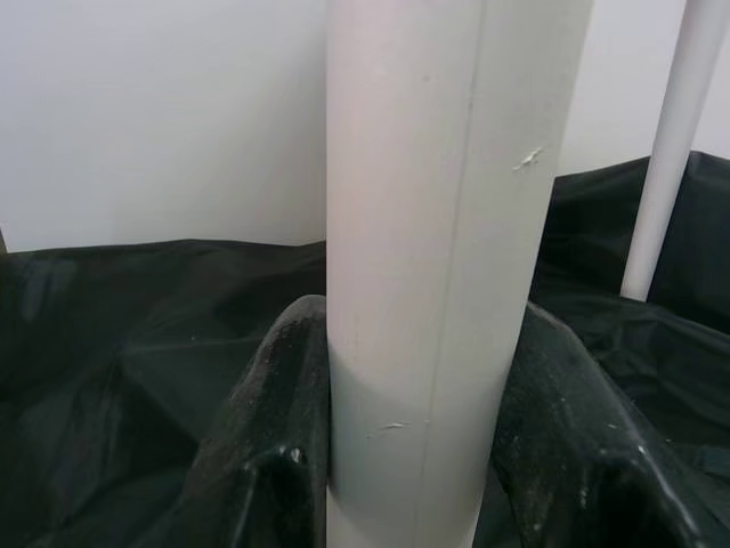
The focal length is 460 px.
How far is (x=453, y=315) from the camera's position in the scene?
6.1cm

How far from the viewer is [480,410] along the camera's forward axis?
0.069 m

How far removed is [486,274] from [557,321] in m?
0.021

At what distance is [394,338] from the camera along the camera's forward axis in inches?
2.46

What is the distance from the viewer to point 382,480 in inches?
2.85

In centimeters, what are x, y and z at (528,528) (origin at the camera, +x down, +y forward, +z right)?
(3.6, 6.3, 2.3)

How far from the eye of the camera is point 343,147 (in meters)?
0.061

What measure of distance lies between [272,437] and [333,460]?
2.5cm

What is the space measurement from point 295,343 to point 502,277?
31 mm

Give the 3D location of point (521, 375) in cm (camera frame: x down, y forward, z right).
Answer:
(1.6, 6.8, 2.3)

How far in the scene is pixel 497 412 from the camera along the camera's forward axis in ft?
0.240

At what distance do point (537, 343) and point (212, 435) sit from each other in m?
0.047

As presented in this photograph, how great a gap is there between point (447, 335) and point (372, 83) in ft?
0.109

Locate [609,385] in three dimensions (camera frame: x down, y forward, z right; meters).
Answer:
(0.016, 0.062, 0.033)

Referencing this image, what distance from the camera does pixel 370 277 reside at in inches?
2.42

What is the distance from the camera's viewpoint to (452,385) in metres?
0.065

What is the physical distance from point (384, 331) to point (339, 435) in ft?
0.072

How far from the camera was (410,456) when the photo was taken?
2.74 inches
